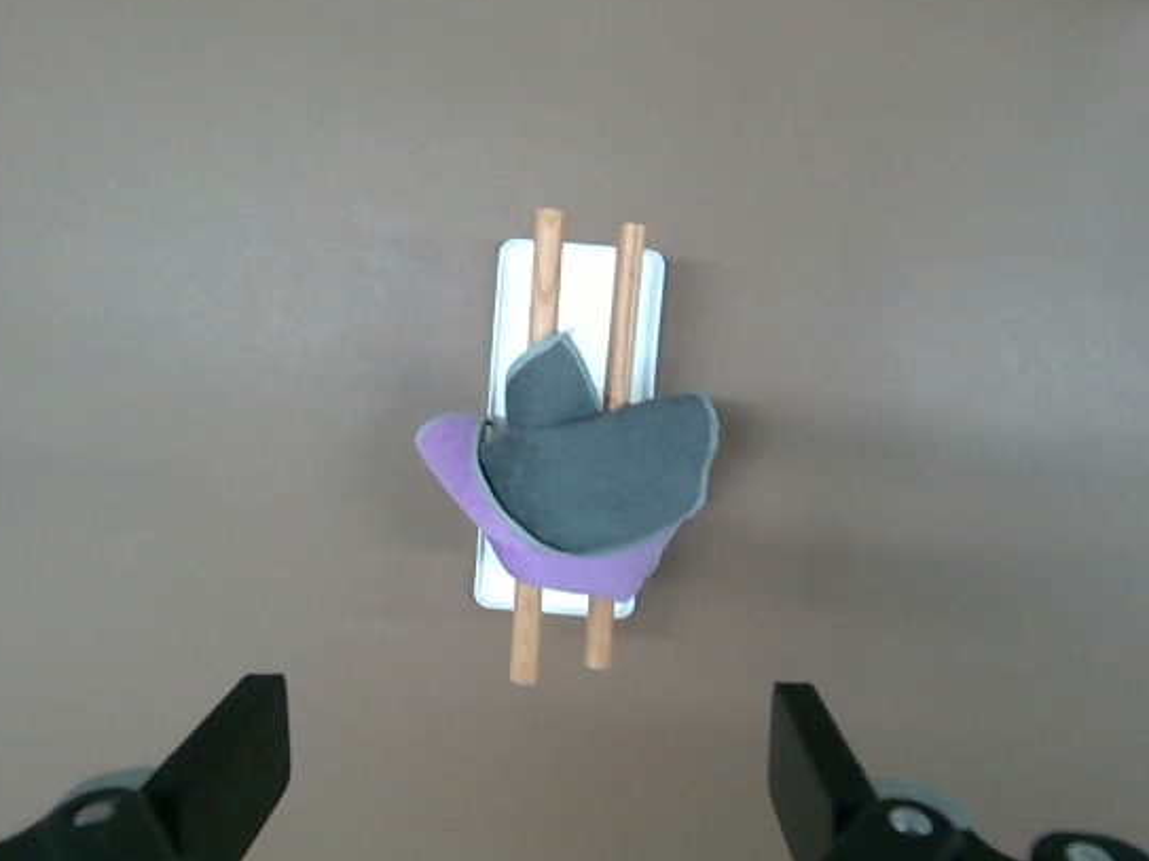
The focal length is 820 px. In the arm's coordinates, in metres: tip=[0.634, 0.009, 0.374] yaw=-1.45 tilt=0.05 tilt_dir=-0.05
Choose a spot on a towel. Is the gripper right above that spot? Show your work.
Towel: at (591, 485)
Spot straight below the gripper: (560, 526)
Gap right in the picture ≈ 0.015 m
Gap up in the picture ≈ 0.019 m
Picture right, in the arm's axes = (cos(yaw), sin(yaw)) = (cos(-1.45), sin(-1.45)) = (0.121, -0.993)
Picture up, in the arm's axes = (-sin(yaw), cos(yaw)) = (0.993, 0.121)
Move = gap right × picture right + gap up × picture up = 0.015 × (0.121, -0.993) + 0.019 × (0.993, 0.121) = (0.021, -0.013) m
Target = tip + move = (0.634, 0.009) + (0.021, -0.013) = (0.655, -0.004) m
Length of the move = √(0.021² + (-0.013)²) = 0.025 m
Lined up (within 0.02 m)? 0.025 ≥ 0.02, so no
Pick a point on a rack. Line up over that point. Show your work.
Rack: at (578, 292)
Spot straight below the gripper: (560, 526)
Gap right in the picture ≈ 0.011 m
Gap up in the picture ≈ 0.130 m
Picture right, in the arm's axes = (cos(yaw), sin(yaw)) = (cos(-1.45), sin(-1.45)) = (0.121, -0.993)
Picture up, in the arm's axes = (-sin(yaw), cos(yaw)) = (0.993, 0.121)
Move = gap right × picture right + gap up × picture up = 0.011 × (0.121, -0.993) + 0.130 × (0.993, 0.121) = (0.130, 0.005) m
Target = tip + move = (0.634, 0.009) + (0.130, 0.005) = (0.764, 0.014) m
Length of the move = √(0.130² + 0.005²) = 0.130 m
Lined up before the move (within 0.02 m)? 0.130 ≥ 0.02, so no
